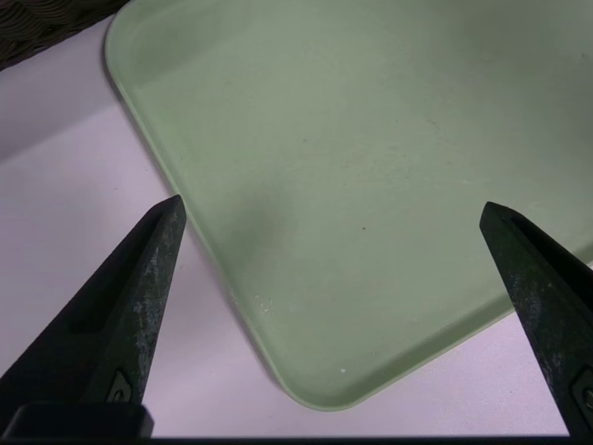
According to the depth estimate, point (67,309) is 0.079 metres from the camera.
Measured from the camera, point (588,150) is 0.254 metres away.
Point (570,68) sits 0.255 metres from the camera.
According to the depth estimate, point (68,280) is 0.239 metres from the camera.
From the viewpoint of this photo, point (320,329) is 0.243 metres away.
